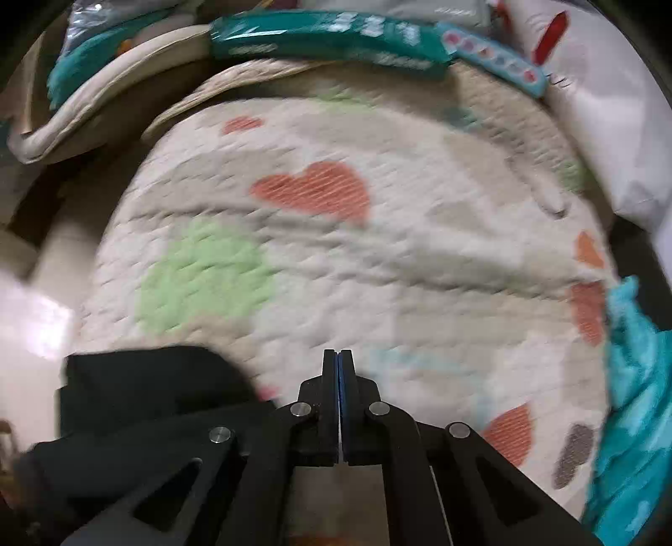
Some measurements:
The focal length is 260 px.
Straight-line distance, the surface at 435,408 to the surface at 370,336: 6.4 cm.
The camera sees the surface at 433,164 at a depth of 21.2 cm.
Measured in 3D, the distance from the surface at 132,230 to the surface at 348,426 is 21.5 cm.
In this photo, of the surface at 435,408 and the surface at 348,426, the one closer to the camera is the surface at 348,426.
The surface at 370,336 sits 15.4 cm from the camera.
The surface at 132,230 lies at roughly 16.4 cm from the camera.
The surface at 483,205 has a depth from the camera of 20.0 cm.
